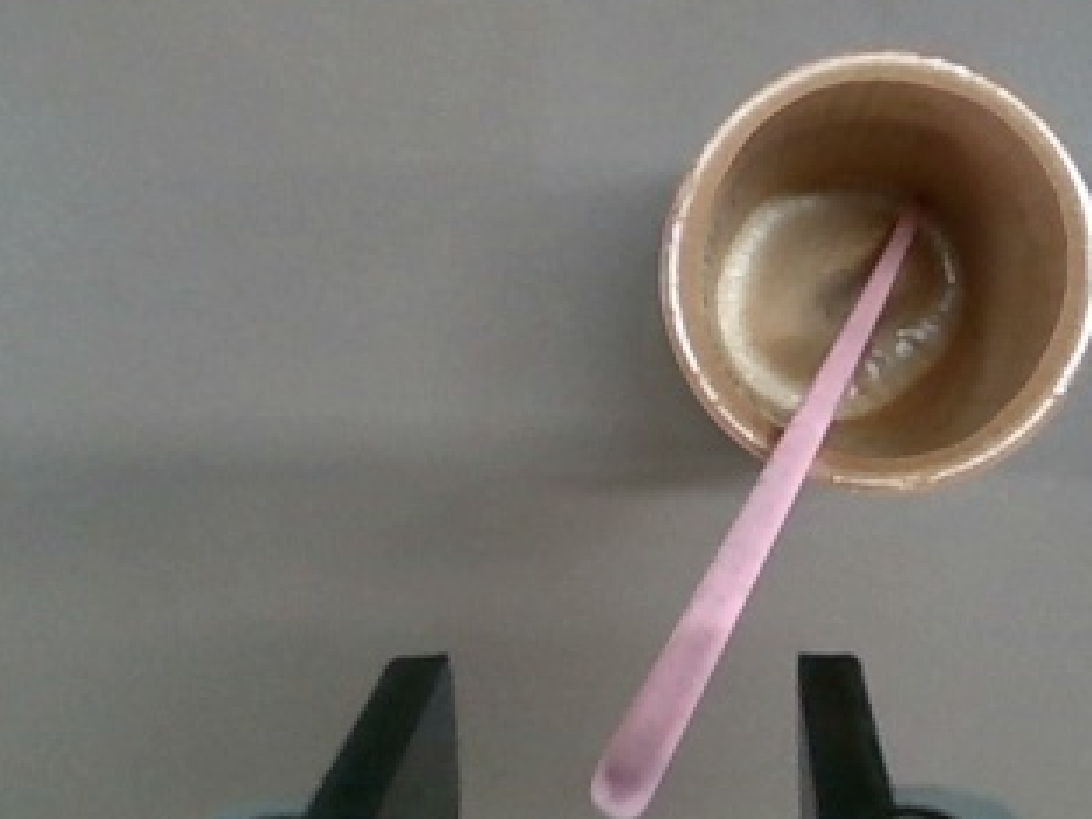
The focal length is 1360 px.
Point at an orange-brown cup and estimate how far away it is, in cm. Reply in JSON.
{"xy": [792, 194], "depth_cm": 34.7}
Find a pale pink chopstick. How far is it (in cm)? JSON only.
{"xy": [652, 726], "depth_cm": 17.3}
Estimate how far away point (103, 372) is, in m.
0.37
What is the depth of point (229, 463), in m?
0.37
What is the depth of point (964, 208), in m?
0.31
